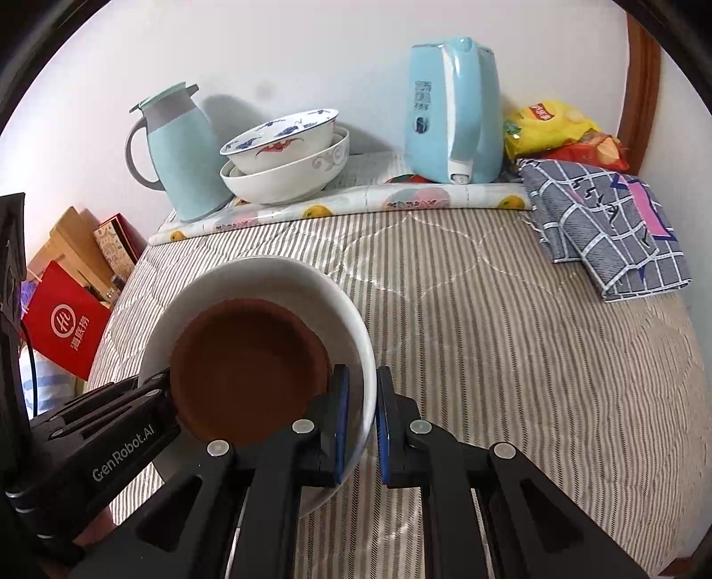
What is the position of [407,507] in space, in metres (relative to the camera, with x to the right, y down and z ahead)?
(0.032, 0.143, 0.151)

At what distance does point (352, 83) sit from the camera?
341 mm

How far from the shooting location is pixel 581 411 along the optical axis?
6.32 inches

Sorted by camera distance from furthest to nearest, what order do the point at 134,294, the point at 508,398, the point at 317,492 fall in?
the point at 134,294 > the point at 508,398 > the point at 317,492

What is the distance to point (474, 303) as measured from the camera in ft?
0.777

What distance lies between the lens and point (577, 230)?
8.07 inches

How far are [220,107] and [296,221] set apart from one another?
0.303 metres

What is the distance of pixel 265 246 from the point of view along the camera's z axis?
323 mm

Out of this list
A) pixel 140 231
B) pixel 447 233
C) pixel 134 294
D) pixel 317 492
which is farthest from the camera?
pixel 140 231

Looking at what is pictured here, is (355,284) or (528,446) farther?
(355,284)

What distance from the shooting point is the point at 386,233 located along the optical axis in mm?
304

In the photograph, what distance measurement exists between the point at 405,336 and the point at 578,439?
18.1 cm

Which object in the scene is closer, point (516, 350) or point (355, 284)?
point (516, 350)

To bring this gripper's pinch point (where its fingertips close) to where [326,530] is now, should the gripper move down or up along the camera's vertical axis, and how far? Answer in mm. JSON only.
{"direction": "down", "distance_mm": 128}

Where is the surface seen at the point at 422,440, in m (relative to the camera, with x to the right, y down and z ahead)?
(0.018, 0.040, 0.071)

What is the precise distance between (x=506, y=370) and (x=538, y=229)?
18.1 cm

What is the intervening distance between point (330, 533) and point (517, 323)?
232 millimetres

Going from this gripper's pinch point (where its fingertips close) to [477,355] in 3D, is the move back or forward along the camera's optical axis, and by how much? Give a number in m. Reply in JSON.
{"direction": "forward", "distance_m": 0.080}

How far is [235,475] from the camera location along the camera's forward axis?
0.062 m

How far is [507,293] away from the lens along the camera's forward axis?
0.237m

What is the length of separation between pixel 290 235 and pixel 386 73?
0.312 meters

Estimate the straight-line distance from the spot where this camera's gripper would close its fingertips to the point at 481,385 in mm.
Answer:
118

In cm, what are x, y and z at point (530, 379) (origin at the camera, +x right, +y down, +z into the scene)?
(14.0, 6.3, 19.0)

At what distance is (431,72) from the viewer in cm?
23.0

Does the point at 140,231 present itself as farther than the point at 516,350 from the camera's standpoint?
Yes

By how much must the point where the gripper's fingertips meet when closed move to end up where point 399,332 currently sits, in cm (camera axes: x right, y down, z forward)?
(3.2, -1.1, 10.3)

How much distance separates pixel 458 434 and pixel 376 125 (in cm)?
46.5
